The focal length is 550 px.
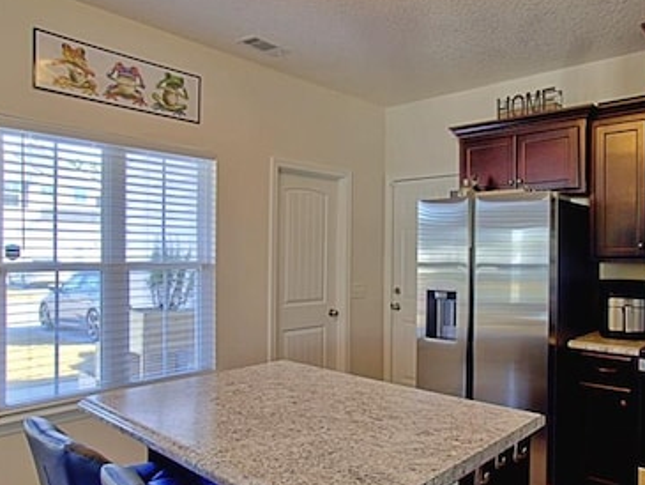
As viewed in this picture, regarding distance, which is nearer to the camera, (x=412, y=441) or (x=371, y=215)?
(x=412, y=441)

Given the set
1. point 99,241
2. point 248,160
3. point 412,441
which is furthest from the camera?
point 248,160

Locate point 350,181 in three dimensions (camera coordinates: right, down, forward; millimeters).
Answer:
(256, -505, 4643)

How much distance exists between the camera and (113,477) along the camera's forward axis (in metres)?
1.27

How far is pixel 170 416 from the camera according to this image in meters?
1.76

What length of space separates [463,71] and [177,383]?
9.68 feet

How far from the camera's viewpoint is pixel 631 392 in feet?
9.17

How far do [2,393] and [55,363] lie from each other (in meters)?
0.26

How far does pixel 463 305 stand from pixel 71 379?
225cm

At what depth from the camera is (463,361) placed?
3299 millimetres

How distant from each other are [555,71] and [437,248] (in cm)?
161

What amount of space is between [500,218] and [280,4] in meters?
1.69

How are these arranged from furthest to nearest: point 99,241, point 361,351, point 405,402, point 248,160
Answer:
point 361,351 > point 248,160 > point 99,241 > point 405,402

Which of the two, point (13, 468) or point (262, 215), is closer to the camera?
point (13, 468)

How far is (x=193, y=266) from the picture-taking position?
3.63 meters

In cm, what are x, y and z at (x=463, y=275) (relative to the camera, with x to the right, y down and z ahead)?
(88, 20, 329)

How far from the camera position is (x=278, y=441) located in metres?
1.49

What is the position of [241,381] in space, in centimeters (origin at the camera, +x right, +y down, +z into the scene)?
(-32, 56, 224)

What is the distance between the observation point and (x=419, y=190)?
470cm

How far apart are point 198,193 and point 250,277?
659 millimetres

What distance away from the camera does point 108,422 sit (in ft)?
5.92

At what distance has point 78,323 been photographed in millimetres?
3138

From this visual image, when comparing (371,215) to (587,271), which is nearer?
(587,271)
